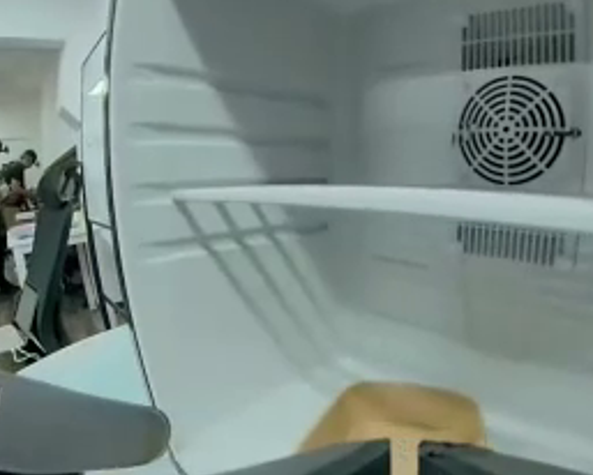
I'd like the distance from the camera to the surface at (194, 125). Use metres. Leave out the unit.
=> 0.267
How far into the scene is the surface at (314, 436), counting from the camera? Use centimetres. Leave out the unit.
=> 22.1
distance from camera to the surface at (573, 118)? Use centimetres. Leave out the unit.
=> 18.2
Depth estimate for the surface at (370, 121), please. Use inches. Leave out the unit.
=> 12.7
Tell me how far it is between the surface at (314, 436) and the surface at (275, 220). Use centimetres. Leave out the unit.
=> 18.4
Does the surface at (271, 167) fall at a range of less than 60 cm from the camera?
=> yes
